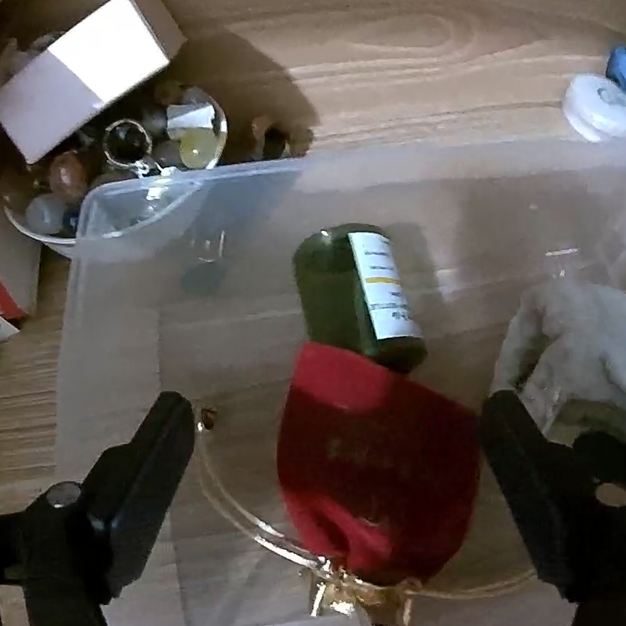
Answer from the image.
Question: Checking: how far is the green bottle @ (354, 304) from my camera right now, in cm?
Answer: 16.2

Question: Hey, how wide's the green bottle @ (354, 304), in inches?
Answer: 1.4

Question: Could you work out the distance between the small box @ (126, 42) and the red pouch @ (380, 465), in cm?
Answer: 16.5

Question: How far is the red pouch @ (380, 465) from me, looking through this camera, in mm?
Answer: 134

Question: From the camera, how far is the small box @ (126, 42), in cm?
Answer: 14.2

